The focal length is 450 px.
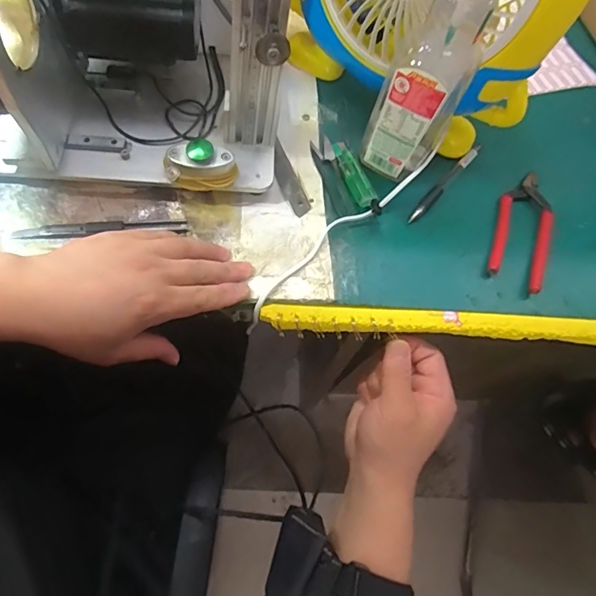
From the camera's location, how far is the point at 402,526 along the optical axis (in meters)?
0.373

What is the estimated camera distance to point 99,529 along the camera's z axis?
0.410 m

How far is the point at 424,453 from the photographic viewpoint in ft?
1.259

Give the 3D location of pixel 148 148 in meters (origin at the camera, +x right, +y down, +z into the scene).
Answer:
(-0.141, -0.140, 0.394)

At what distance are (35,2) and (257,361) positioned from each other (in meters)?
0.815

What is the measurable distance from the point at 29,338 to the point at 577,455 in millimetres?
1108

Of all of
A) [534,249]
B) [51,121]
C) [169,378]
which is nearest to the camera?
[51,121]

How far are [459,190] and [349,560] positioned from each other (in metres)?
0.330

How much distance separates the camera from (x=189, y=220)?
15.71 inches

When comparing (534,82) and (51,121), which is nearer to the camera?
(51,121)

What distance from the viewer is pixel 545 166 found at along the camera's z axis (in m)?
0.478

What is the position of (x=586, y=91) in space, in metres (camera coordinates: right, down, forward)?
(0.335, -0.245, 0.541)

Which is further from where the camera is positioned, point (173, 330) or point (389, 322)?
point (173, 330)

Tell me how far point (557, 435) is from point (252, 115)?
1042mm

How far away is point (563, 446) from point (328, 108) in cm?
95.7

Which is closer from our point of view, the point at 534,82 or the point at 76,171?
the point at 76,171

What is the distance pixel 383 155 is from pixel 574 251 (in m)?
0.192

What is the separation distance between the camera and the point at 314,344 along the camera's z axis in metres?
1.039

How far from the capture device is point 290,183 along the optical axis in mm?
423

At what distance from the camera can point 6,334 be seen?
0.946 feet

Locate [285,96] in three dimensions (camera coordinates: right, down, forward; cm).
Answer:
(-1.4, -21.8, 46.3)

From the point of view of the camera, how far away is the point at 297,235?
397mm

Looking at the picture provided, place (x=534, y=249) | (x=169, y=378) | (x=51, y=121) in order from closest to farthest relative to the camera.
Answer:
(x=51, y=121)
(x=534, y=249)
(x=169, y=378)
